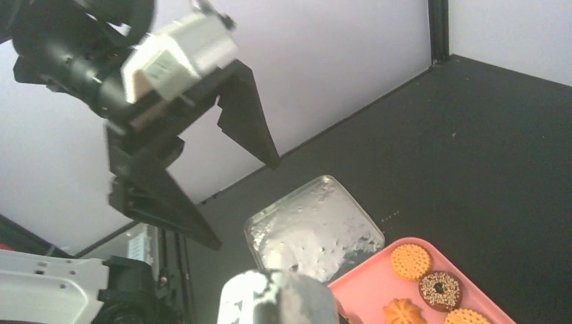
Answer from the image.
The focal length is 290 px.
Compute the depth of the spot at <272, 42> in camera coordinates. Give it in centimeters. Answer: 57.5
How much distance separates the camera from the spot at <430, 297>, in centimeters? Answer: 32.6
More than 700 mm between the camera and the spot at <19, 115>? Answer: No.
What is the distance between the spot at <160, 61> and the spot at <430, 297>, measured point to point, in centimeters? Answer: 35.4
